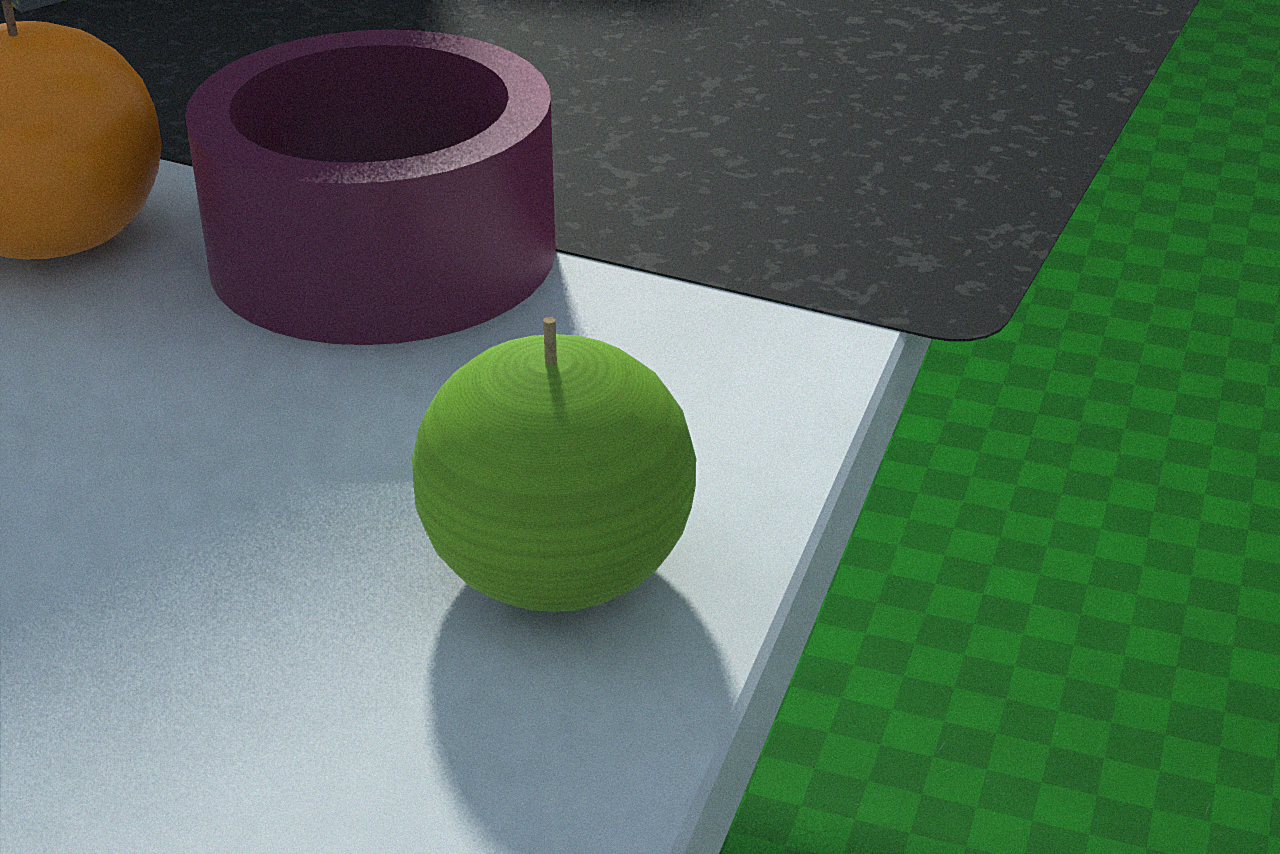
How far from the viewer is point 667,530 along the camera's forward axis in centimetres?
39.0

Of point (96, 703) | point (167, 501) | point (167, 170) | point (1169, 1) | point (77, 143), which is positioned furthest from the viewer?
point (1169, 1)

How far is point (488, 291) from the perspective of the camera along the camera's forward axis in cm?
50.4

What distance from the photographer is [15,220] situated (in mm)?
507

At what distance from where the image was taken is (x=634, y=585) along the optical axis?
1.303 ft

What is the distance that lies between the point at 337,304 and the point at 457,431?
0.400 ft

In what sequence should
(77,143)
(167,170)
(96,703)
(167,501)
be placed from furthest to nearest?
(167,170), (77,143), (167,501), (96,703)

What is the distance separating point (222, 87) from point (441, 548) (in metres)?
0.189

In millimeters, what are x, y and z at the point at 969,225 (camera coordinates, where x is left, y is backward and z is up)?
(-97, -553, 60)

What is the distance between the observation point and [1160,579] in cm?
170.9

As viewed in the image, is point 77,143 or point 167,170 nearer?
point 77,143

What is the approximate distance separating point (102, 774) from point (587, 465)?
113mm

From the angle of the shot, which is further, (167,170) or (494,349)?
(167,170)

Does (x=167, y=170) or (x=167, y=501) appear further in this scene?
(x=167, y=170)

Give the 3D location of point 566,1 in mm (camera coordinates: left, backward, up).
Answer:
(27, -698, 159)

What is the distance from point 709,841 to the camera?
0.376 m

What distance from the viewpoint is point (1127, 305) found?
2.111 metres

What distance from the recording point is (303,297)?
0.493 m

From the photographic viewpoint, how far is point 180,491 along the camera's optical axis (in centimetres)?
44.6

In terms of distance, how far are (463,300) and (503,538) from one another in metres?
0.136

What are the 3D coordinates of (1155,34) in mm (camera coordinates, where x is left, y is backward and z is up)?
(-185, -671, 141)

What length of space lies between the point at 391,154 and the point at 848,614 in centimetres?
116.3

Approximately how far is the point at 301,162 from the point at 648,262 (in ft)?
0.350
